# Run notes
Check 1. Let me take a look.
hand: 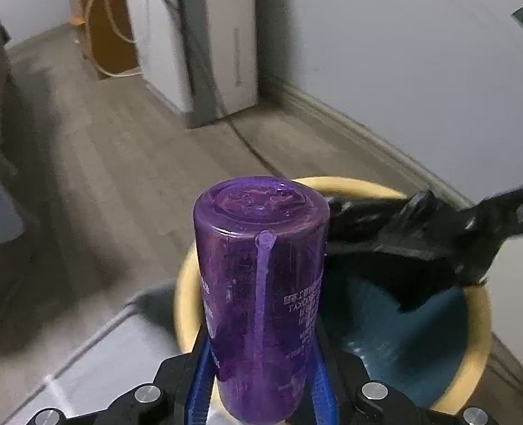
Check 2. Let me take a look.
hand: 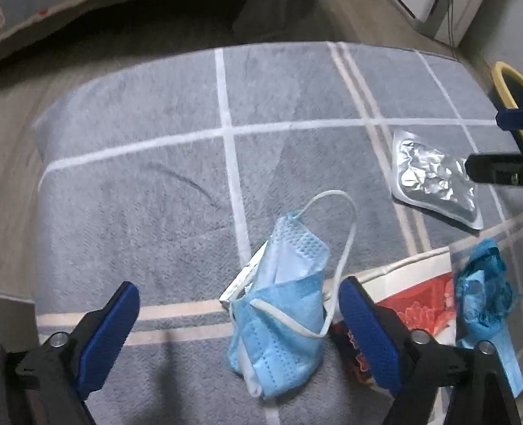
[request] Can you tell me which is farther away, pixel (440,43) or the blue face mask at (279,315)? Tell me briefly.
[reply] Pixel (440,43) is more distant.
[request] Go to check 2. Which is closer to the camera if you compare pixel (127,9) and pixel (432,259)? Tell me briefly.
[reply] That's pixel (432,259).
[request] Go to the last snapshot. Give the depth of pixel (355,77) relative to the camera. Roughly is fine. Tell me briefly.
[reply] It's roughly 22 centimeters from the lens.
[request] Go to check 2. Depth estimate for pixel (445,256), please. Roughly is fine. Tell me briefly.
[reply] Close to 15 centimeters.
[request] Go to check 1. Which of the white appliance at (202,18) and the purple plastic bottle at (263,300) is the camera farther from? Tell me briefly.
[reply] The white appliance is further.
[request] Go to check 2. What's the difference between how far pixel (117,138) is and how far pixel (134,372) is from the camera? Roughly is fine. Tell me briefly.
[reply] Pixel (117,138) is farther by 6 centimeters.
